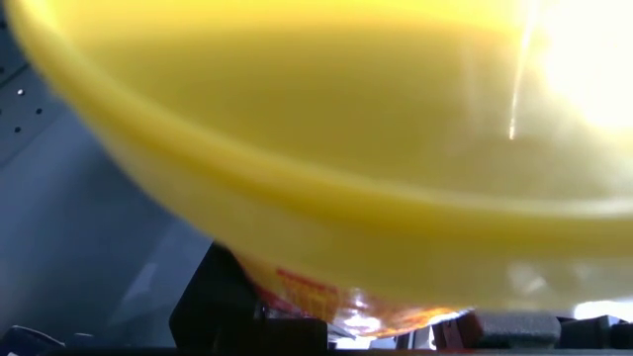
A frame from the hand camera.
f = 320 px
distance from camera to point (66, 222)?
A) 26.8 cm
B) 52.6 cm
A)
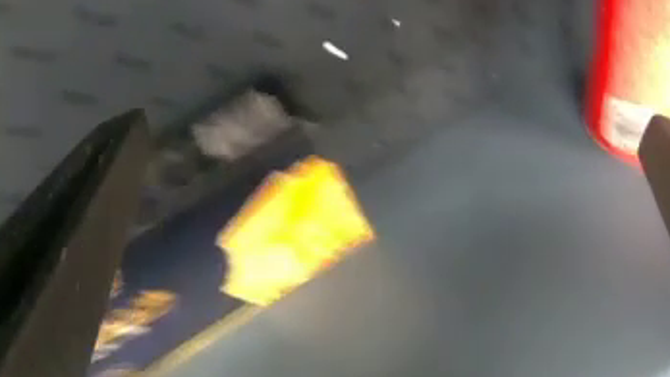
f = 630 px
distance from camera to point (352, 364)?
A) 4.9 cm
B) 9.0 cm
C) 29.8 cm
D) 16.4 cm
C)
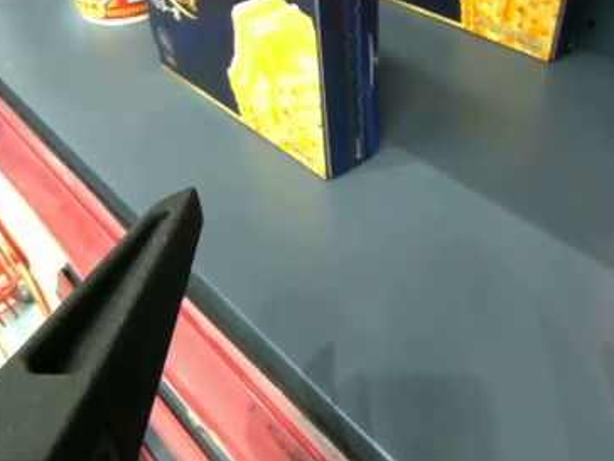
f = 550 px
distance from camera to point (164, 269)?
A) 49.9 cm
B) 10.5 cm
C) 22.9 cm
B)
